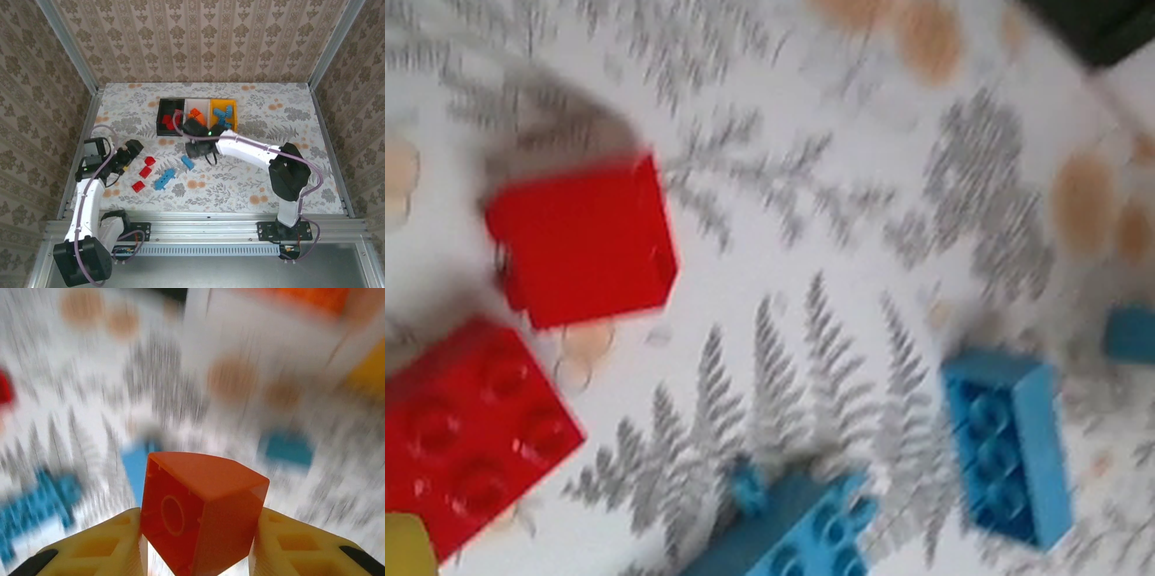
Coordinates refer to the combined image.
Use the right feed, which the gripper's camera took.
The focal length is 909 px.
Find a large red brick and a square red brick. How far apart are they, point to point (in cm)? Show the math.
Large red brick: pixel (428, 437), depth ≈ 17.0 cm
Square red brick: pixel (579, 241), depth ≈ 18.8 cm
Gap across the image ≈ 4.4 cm
Depth gap = 18.8 - 17.0 = 1.8 cm
Straight-line distance = sqrt(gap across the image^2 + depth gap^2) = sqrt(4.4^2 + 1.8^2) = 4.8 cm
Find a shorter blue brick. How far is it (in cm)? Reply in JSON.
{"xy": [1009, 445], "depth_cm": 29.5}
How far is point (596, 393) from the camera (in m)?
0.216
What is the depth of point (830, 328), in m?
0.268
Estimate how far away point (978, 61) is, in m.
0.310
